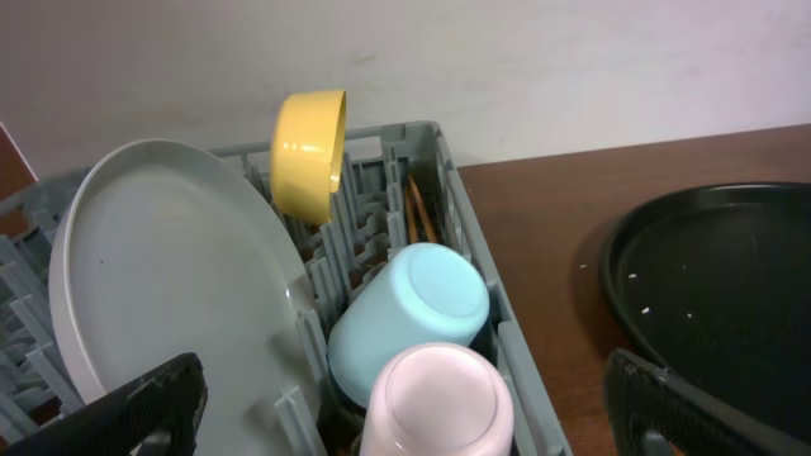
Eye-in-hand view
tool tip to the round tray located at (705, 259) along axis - 24.6 centimetres
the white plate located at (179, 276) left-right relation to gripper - left
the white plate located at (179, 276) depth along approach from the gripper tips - 11.5 centimetres
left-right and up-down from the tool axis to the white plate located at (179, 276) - 12.1 centimetres to the left / 4.8 centimetres down
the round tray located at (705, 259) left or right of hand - right
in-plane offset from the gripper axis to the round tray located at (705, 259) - 26.8 centimetres to the right / 11.3 centimetres down
